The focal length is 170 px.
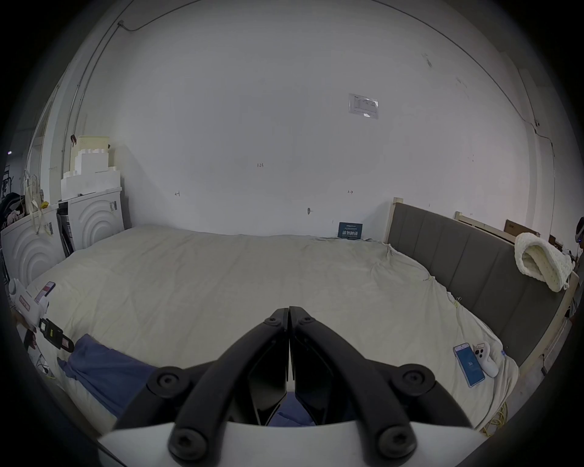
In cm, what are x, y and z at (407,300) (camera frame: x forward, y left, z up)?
(50.5, -41.3, -23.9)

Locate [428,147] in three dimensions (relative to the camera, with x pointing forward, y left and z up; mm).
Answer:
(994, -1095, 696)

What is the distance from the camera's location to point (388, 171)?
3.508 ft

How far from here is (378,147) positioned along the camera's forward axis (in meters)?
1.02

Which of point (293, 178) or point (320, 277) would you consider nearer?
point (320, 277)

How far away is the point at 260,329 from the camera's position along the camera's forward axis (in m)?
0.08

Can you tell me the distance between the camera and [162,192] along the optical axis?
3.571ft

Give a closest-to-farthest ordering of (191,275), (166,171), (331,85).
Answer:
1. (191,275)
2. (331,85)
3. (166,171)

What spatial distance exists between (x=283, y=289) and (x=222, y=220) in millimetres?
802

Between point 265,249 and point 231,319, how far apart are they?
0.52 meters

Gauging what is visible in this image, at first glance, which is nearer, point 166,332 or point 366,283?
point 166,332

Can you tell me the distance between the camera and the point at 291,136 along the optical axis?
1.00 metres

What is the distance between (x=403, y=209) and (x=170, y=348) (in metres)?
1.26

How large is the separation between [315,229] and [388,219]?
0.55 metres

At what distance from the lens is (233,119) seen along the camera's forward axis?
95.7 cm

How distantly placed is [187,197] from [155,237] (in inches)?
14.94

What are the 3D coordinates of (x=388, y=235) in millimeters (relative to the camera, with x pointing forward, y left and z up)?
(1121, -690, -11)

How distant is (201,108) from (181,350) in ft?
4.55

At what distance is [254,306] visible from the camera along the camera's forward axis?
1.611 feet

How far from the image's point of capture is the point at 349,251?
0.93 m

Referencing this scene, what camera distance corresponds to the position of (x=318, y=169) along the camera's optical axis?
1.07m

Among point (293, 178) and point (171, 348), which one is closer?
point (171, 348)

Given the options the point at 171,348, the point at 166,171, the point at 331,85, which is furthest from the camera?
the point at 166,171
